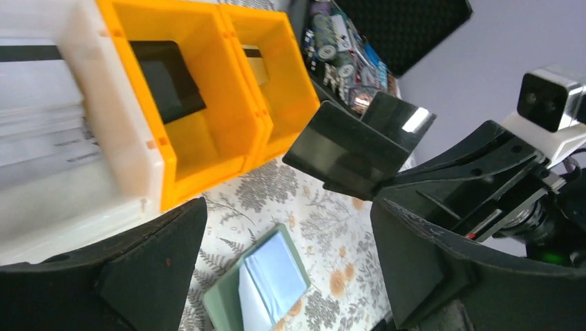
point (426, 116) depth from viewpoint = 20.6 centimeters
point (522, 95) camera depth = 24.8 centimeters
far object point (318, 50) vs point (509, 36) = Point (509, 36)
